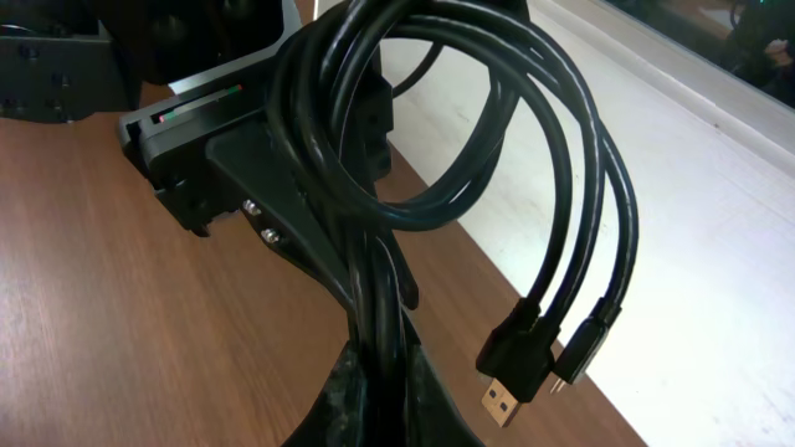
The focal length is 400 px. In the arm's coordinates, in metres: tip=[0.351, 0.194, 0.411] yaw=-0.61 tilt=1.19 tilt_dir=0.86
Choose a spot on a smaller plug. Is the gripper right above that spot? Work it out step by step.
Smaller plug: pixel (574, 364)
Where the gripper would land: below the image
Error right in the image ≈ 0.066 m
Error up in the image ≈ 0.017 m
Image right, in the arm's axes = (cos(yaw), sin(yaw)) = (cos(-0.61), sin(-0.61)) = (0.820, -0.573)
Image up, in the arm's axes = (-sin(yaw), cos(yaw)) = (0.573, 0.820)
Move = error right * image right + error up * image up = 0.066 * (0.820, -0.573) + 0.017 * (0.573, 0.820) = (0.064, -0.024) m
Goal = tip + move = (0.351, 0.194) + (0.064, -0.024) = (0.415, 0.170) m
Distance to move = sqrt(0.064^2 + (-0.024)^2) = 0.068 m
Lined up (within 0.02 m)? 0.068 >= 0.02, so no
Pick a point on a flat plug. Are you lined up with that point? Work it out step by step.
Flat plug: pixel (504, 400)
Where the gripper would land: below the image
Error right in the image ≈ 0.054 m
Error up in the image ≈ 0.014 m
Image right, in the arm's axes = (cos(yaw), sin(yaw)) = (cos(-0.61), sin(-0.61)) = (0.820, -0.573)
Image up, in the arm's axes = (-sin(yaw), cos(yaw)) = (0.573, 0.820)
Move = error right * image right + error up * image up = 0.054 * (0.820, -0.573) + 0.014 * (0.573, 0.820) = (0.052, -0.019) m
Goal = tip + move = (0.351, 0.194) + (0.052, -0.019) = (0.403, 0.175) m
Distance to move = sqrt(0.052^2 + (-0.019)^2) = 0.055 m
Lined up (within 0.02 m)? 0.055 >= 0.02, so no
